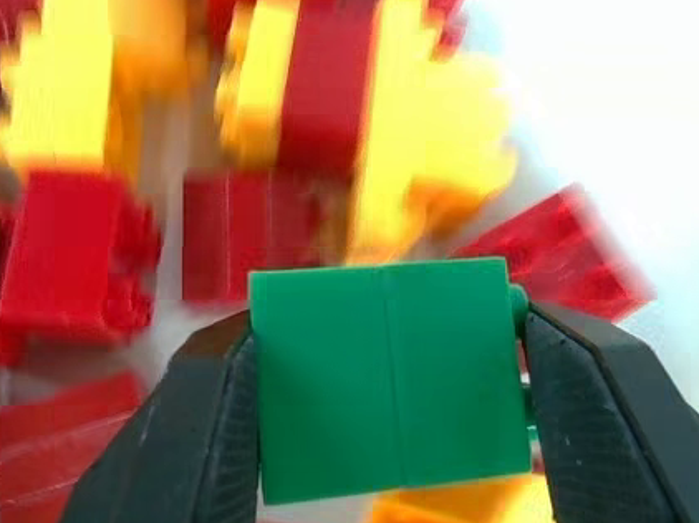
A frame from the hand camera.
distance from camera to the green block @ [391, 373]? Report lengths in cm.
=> 9.2 centimeters
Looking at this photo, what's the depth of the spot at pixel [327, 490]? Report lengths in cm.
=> 8.8 centimeters
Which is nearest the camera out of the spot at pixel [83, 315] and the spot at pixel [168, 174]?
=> the spot at pixel [83, 315]
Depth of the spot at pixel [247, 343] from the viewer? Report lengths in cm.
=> 8.7 centimeters
